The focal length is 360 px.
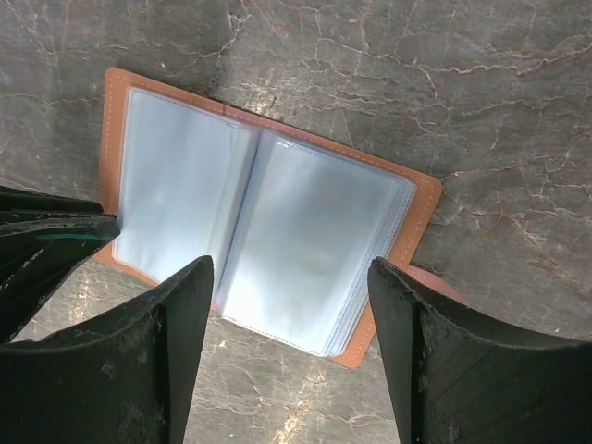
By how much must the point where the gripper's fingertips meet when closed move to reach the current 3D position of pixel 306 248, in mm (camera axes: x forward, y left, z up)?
(22, -8, 6)

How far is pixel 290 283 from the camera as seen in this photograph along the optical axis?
17.6 centimetres

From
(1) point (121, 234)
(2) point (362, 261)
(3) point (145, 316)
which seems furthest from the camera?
(1) point (121, 234)

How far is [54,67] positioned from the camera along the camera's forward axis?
17.8 cm

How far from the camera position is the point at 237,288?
0.18 m

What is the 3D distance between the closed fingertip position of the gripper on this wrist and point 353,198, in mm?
43

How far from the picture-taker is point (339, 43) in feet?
0.49

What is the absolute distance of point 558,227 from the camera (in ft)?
0.49

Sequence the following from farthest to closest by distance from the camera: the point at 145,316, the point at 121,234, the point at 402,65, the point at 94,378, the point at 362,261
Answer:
1. the point at 121,234
2. the point at 362,261
3. the point at 402,65
4. the point at 145,316
5. the point at 94,378

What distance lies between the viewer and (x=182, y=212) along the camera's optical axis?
0.18 m

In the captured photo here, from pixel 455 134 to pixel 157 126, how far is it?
13.6 centimetres

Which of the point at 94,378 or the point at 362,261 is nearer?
the point at 94,378

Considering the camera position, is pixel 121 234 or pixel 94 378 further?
pixel 121 234

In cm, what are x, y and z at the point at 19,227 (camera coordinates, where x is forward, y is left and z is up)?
(13.5, 10.3, -0.1)

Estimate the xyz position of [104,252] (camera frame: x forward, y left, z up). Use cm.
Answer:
(20.3, 10.7, -1.7)

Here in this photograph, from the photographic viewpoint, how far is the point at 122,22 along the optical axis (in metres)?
0.17

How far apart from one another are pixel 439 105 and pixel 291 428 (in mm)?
192

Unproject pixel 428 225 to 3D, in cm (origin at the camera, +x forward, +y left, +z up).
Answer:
(16.2, -6.0, -0.1)

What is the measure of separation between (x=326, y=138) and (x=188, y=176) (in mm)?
70

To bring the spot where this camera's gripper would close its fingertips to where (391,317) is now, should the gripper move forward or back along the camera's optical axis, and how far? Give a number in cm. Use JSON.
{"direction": "back", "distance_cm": 3.3}

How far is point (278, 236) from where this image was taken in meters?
0.17

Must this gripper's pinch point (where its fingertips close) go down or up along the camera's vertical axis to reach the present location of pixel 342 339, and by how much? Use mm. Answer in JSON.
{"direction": "down", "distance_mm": 41}

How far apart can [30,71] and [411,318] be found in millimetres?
212

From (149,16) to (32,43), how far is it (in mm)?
66

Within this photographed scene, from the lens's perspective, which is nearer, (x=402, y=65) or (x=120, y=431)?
(x=120, y=431)

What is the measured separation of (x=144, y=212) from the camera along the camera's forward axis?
0.19 m

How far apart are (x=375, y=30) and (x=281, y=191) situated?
0.254 feet
